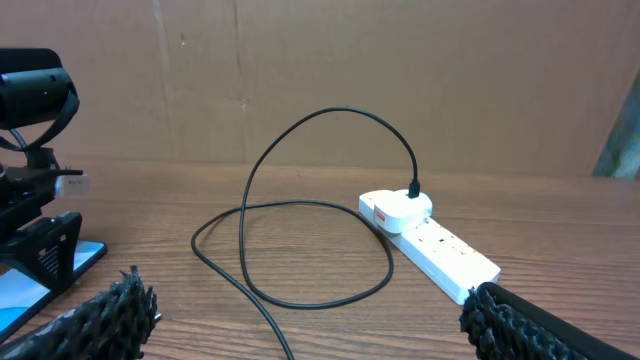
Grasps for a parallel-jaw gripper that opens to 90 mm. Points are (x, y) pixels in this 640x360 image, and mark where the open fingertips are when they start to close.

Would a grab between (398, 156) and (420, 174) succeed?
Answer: No

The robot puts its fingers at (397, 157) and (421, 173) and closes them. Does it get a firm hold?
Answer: No

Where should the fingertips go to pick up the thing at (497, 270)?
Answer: [[368, 186], [423, 173]]

